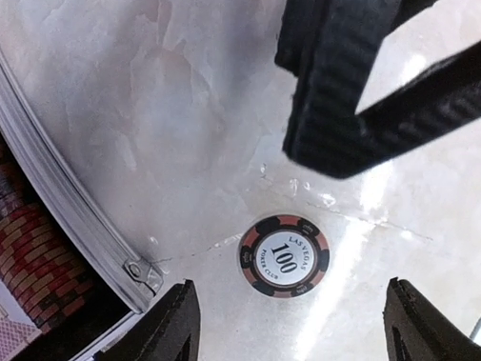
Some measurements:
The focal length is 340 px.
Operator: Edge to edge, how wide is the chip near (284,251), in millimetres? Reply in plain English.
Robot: The width of the chip near (284,251) is 41 millimetres.
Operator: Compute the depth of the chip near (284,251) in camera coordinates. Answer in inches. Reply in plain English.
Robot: The estimated depth of the chip near (284,251) from the camera is 5.7 inches.
